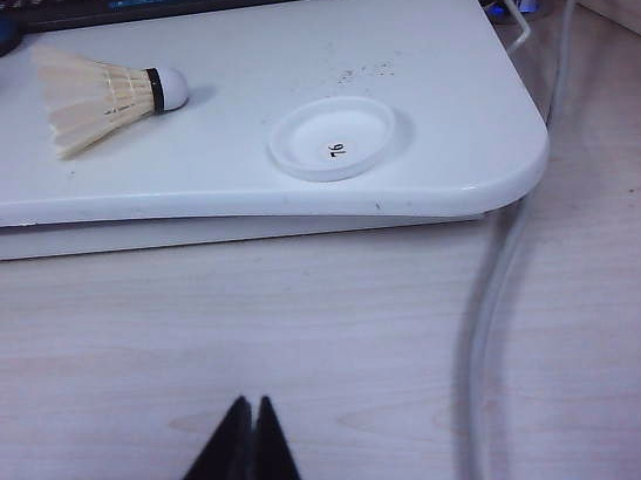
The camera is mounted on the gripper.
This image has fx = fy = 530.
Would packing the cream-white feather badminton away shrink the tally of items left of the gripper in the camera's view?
yes
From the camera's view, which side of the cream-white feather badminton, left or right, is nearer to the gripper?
right
